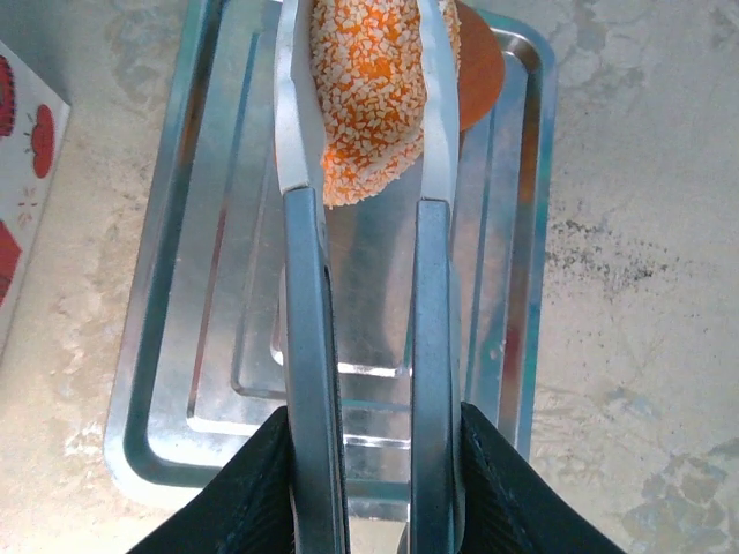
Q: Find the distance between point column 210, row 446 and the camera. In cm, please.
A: Around 27.2 centimetres.
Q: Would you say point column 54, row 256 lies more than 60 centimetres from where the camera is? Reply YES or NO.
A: NO
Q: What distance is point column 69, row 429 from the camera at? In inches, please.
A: Roughly 10.3 inches from the viewpoint.
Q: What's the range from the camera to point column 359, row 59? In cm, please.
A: About 12.3 centimetres.
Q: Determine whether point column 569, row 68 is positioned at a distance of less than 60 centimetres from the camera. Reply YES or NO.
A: YES
